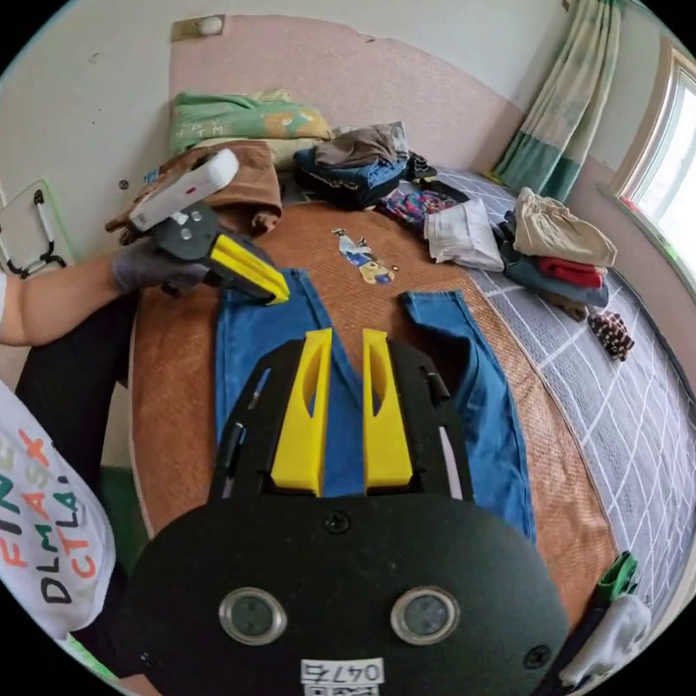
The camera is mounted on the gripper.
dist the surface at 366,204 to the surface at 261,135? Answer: 58.8 cm
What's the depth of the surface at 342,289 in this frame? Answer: Roughly 60.7 cm from the viewpoint.
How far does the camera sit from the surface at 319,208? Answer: 79.9 cm or so.
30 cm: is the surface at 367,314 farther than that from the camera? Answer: yep
